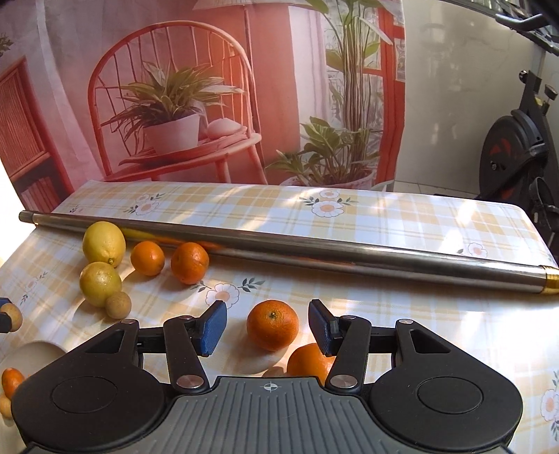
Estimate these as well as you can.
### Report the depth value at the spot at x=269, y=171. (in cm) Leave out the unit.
72.8

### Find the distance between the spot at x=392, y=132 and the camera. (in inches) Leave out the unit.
28.5

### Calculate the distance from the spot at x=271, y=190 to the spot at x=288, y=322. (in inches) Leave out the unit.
9.0

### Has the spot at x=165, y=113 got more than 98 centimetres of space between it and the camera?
No

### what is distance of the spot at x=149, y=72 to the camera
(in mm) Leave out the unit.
452

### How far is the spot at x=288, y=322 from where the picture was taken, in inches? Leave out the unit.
6.9

